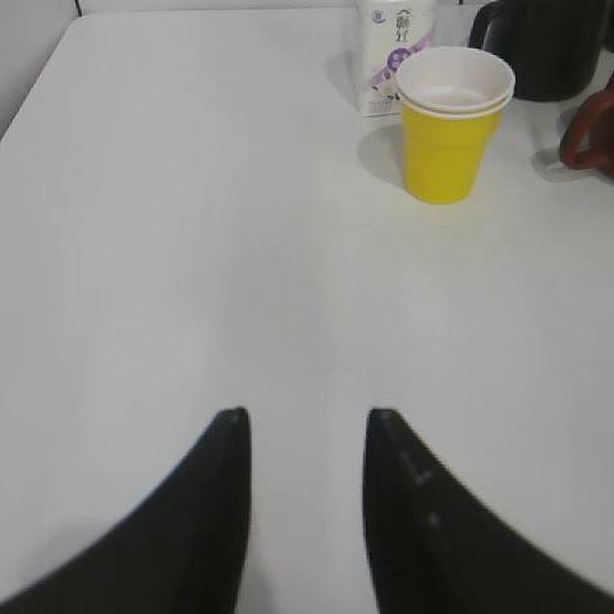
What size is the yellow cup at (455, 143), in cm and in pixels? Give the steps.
Physical size ≈ 10.1 cm
Endpoints: (455, 47), (455, 201)
Size in the image = 201 − 47 = 154 px
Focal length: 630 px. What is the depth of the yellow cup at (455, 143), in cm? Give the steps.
Distance from the camera = focal length × physical size ÷ size in the image = 630 × 10.1 ÷ 154 = 41.3 cm
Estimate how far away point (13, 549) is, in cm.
28.7
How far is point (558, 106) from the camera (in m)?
0.514
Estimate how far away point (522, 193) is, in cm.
44.1
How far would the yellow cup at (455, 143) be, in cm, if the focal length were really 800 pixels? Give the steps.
Distance from the camera = focal length × physical size ÷ size in the image = 800 × 10.1 ÷ 154 = 52.5 cm
